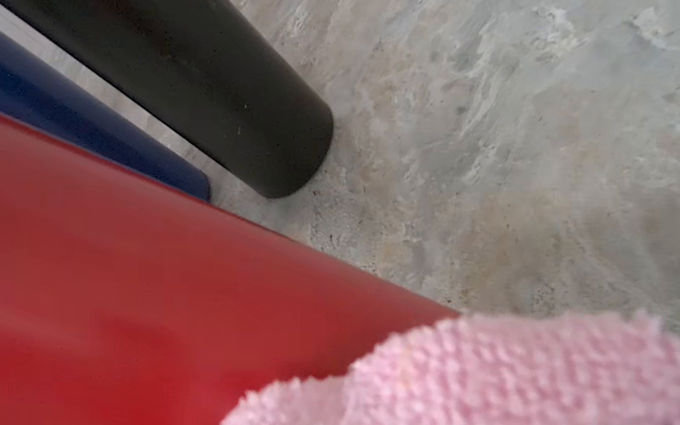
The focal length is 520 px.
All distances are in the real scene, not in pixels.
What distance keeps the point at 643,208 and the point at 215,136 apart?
7.95 inches

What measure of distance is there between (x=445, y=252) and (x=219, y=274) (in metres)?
0.167

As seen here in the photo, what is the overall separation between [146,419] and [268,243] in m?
0.034

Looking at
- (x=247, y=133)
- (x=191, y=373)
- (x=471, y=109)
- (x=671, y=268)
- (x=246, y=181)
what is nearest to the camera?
(x=191, y=373)

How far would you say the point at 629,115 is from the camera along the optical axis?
0.693ft

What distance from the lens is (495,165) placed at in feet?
0.782

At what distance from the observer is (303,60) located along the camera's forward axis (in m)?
0.363

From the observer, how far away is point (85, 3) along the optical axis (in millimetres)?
226

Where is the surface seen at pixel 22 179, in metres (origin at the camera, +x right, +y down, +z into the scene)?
(-0.047, -0.004, 0.079)

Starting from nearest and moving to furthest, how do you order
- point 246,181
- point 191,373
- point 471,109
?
point 191,373, point 471,109, point 246,181

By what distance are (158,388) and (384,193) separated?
0.208 meters

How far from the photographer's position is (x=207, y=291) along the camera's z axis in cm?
7.8

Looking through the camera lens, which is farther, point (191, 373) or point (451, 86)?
point (451, 86)

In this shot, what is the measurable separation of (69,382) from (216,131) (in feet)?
0.726

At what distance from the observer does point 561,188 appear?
0.215 meters

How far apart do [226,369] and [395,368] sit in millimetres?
30

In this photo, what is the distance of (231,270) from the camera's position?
3.22 inches

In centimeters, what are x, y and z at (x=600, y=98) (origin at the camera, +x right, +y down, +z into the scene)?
(10.5, -4.1, 22.2)

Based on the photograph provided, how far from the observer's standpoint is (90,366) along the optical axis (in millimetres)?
71

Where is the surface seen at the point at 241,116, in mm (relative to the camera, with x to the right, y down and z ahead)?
(-51, -43, 279)

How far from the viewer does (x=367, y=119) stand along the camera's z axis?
30.2cm

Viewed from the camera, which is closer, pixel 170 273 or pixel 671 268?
pixel 170 273
